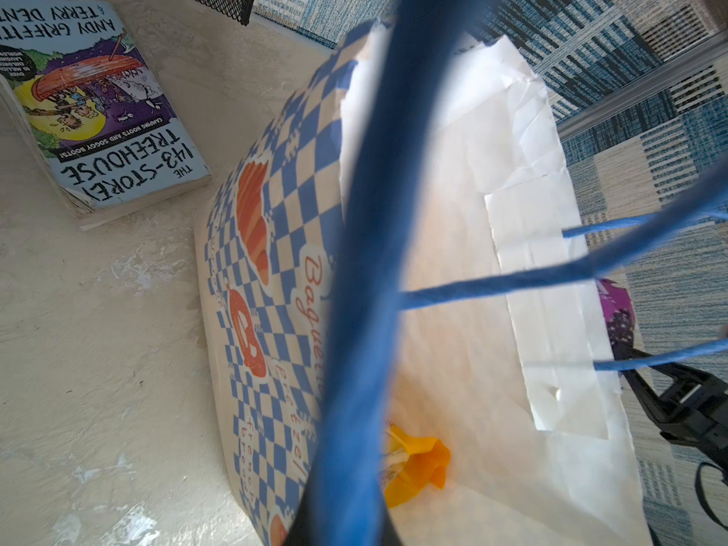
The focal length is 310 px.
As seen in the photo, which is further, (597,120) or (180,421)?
(597,120)

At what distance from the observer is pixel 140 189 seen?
0.906ft

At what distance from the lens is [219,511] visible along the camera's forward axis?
0.290 metres

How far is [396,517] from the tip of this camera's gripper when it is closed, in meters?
0.189

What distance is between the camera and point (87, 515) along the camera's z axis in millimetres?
238

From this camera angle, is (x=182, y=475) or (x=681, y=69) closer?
(x=182, y=475)

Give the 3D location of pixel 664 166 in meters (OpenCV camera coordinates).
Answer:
(0.615, -0.207, 0.670)

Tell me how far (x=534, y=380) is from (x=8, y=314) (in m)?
0.417

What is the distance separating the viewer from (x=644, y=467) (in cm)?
68.4

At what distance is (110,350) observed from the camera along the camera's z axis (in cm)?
26.4

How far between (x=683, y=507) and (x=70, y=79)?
1.118m

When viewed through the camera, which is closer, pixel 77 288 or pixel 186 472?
pixel 77 288

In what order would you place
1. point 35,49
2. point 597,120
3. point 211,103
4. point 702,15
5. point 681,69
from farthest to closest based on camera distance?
point 597,120 → point 681,69 → point 702,15 → point 211,103 → point 35,49

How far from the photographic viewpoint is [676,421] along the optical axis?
35.0 centimetres

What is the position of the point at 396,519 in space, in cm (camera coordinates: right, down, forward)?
(2.3, 17.0, 23.4)

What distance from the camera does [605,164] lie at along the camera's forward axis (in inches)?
29.70

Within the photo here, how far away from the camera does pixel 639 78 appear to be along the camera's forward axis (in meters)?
0.682

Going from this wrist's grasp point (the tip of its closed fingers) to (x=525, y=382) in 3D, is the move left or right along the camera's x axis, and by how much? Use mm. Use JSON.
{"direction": "right", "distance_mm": 125}

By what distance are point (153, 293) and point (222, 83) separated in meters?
0.262

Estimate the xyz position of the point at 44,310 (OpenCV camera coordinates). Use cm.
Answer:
(-27.6, 3.0, 24.3)

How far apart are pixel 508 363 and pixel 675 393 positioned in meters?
0.270

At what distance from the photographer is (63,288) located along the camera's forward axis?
253mm

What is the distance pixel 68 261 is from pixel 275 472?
261 mm

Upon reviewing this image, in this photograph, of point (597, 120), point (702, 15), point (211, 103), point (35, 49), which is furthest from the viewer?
point (597, 120)

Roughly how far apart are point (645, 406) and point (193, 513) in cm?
49.1

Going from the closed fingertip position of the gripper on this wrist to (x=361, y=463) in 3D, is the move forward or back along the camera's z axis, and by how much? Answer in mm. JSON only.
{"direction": "back", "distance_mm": 21}

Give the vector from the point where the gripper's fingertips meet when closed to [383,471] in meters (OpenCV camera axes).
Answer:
(0.021, 0.087, 0.134)
